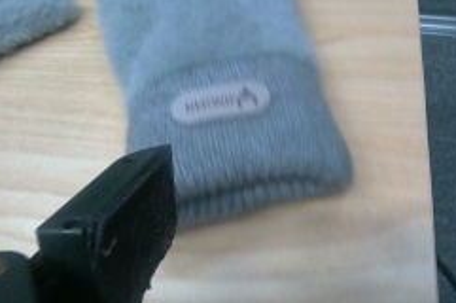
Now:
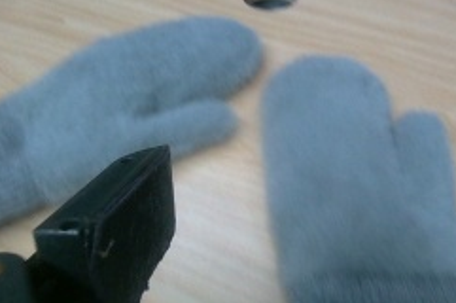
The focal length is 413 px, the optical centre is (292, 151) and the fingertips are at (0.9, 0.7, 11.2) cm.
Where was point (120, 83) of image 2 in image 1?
out of view
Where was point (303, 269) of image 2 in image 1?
[141, 85]
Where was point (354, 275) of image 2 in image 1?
[185, 69]
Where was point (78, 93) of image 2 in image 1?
out of view
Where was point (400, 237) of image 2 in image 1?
[228, 30]
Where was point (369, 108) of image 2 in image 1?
out of view
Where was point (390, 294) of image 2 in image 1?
[220, 74]
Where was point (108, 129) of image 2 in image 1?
out of view
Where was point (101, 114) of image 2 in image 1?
out of view
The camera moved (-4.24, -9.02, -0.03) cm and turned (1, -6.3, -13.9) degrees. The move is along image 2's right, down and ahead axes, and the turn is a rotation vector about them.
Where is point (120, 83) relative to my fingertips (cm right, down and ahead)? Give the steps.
Match in image 1: out of view, so can't triangulate
Depth ~ 24.6 cm
Right of the camera = (x - centre x) * depth / focal length = (120 - 292) * 24.6 / 413 = -10.2 cm
Down from the camera = (y - centre y) * depth / focal length = (83 - 151) * 24.6 / 413 = -4.1 cm
Offset = (right, down, depth) - fingertips = (-10.2, -4.1, 24.6) - (0.9, 0.7, 11.2) = (-11.1, -4.8, 13.4) cm
Would the fingertips close on that exact spot? no
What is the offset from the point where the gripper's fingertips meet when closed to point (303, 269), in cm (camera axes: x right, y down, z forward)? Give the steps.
Match in image 1: (141, 85)
Lens distortion: small
With the camera's turn undone = (141, 85) rotated by (-1, 6.3, 13.9) degrees = (209, 66)
Shift in y = 66 - 269 = -203 px
Pixels from centre = 66 - 151 = -85 px
Depth = (focal length * move down - pixels from centre * move ahead) / shift = (413 * (-9.02) - (-85) * (-0.03)) / (-203) = (-3725.26 - 2.55) / (-203) = -3727.81 / (-203) = 18.4 cm
Right of the camera = (x - centre x) * depth / focal length = (303 - 292) * 18.4 / 413 = 0.5 cm
Down from the camera = (y - centre y) * depth / focal length = (269 - 151) * 18.4 / 413 = 5.3 cm
Offset = (right, down, depth) - fingertips = (0.5, 5.3, 18.4) - (0.9, 0.7, 11.2) = (-0.4, 4.6, 7.2) cm
Would the fingertips close on that exact spot? no
